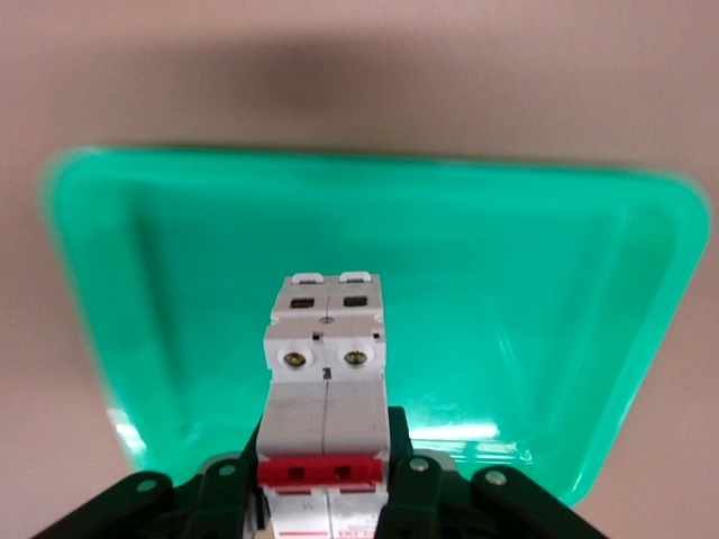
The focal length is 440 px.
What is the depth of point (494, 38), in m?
0.20
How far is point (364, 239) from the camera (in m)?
0.25
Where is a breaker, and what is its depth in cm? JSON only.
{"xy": [322, 437], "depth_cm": 11.7}
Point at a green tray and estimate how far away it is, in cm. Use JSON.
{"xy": [535, 281], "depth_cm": 26.2}
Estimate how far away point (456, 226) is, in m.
0.25
